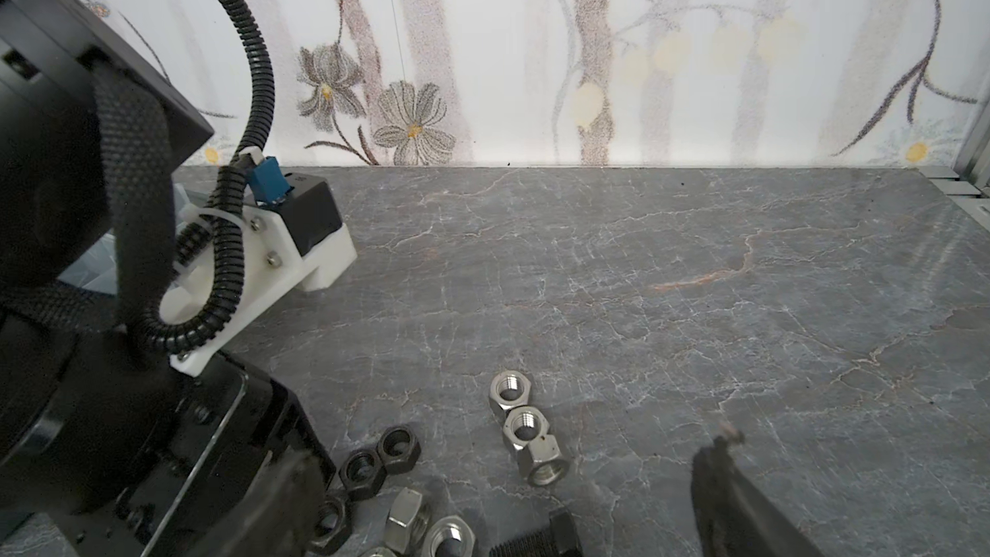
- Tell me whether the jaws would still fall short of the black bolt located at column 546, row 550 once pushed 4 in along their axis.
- nope
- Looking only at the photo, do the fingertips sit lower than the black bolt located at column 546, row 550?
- nope
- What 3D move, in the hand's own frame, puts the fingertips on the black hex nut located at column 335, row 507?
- left 3.2 in; down 5.2 in; forward 3.2 in
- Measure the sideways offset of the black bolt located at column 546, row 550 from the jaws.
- right 0.9 in
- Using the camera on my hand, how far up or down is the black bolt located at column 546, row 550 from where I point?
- down 4.7 in
